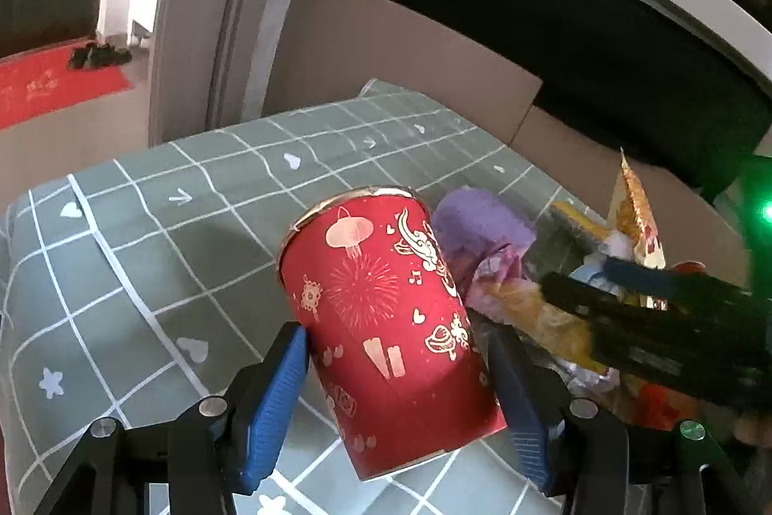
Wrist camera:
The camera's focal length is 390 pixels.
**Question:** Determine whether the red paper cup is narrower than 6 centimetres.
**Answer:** yes

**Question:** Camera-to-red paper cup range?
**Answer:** 10.5 centimetres

